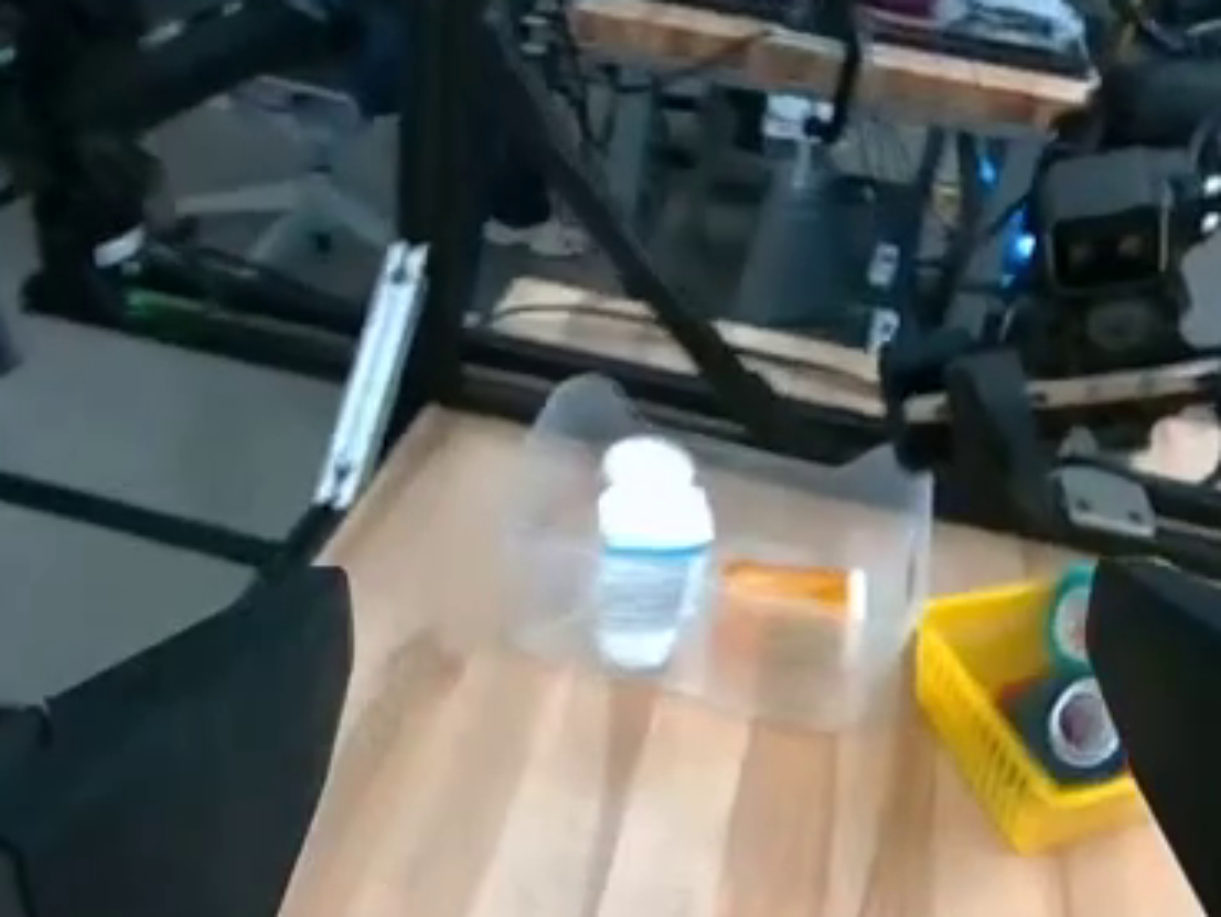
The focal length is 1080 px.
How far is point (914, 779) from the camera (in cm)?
47.8
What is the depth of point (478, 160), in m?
0.582
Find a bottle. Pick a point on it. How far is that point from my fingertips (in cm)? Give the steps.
Where the fingertips would meet: pixel (750, 628), depth ≈ 10.9 cm
Bottle: pixel (656, 508), depth ≈ 47.6 cm
Ahead = object depth − fingertip depth = 47.6 − 10.9 = 36.7 cm
Right of the fingertips ≈ -0.5 cm
Down from the fingertips ≈ 0.9 cm
Straight-line distance = √(ahead² + right² + down²) = √(36.7² + (-0.5)² + 0.9²) = 36.7 cm
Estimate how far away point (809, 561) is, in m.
0.543
